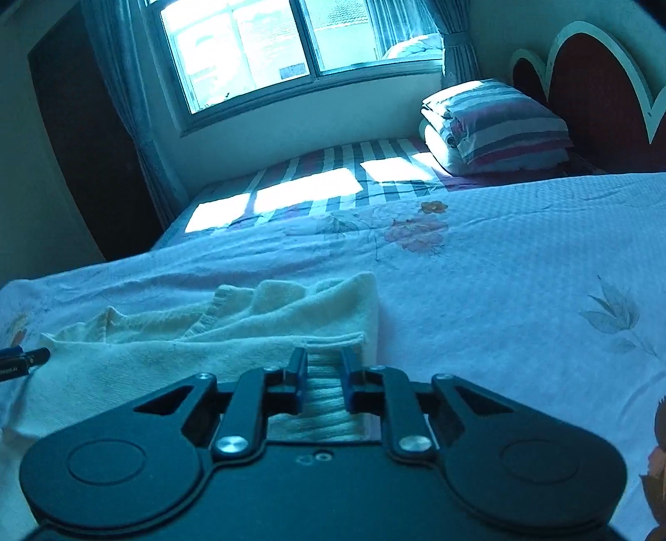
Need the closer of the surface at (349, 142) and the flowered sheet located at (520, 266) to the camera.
The closer one is the flowered sheet located at (520, 266).
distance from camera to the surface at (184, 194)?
It's 1.77 meters away.
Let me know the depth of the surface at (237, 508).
I'd say 0.04 meters.
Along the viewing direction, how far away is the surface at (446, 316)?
About 0.19 meters from the camera.
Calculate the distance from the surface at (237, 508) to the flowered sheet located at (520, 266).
I'd say 0.23 meters.
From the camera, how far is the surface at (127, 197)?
Around 1.83 meters.
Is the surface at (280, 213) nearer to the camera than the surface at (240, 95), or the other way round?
It looks like the surface at (280, 213) is nearer.
